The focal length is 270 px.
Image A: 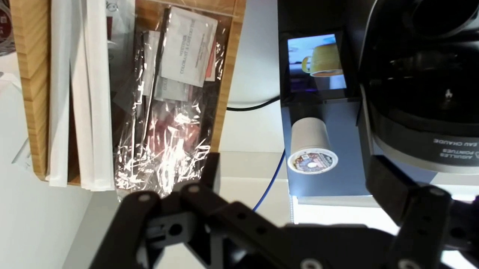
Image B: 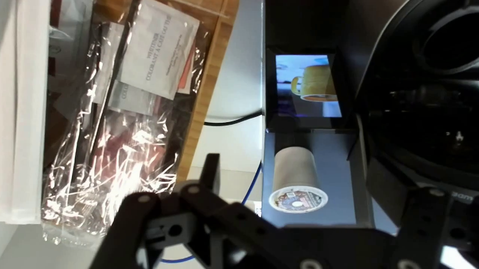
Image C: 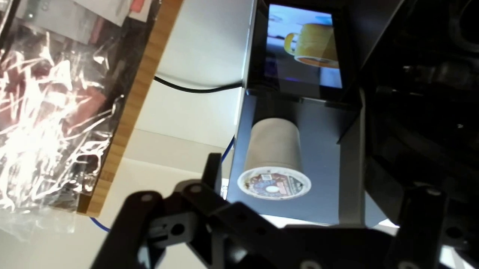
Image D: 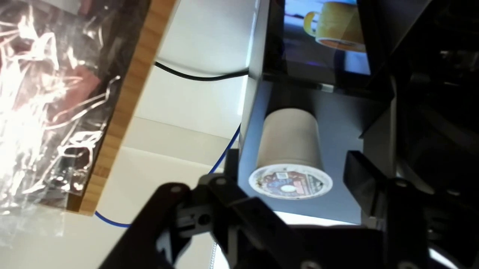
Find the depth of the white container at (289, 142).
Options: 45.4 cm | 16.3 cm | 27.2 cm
16.3 cm
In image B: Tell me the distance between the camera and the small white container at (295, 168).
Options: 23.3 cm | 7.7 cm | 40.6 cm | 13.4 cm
23.3 cm
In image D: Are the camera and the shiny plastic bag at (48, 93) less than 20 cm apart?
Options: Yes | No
Yes
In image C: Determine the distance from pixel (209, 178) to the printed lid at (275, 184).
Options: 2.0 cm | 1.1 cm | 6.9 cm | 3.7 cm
6.9 cm
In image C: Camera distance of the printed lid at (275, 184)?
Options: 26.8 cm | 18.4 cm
18.4 cm
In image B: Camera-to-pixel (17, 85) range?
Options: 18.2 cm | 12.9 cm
18.2 cm
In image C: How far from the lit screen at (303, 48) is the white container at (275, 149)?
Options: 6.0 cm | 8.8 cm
8.8 cm
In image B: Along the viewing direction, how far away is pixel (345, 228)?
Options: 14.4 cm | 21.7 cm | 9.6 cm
9.6 cm
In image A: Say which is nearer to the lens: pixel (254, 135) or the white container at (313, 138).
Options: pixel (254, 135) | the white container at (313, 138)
the white container at (313, 138)
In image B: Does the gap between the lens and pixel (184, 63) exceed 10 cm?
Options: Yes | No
Yes
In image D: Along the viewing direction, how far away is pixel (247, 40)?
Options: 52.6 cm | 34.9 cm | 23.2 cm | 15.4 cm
52.6 cm
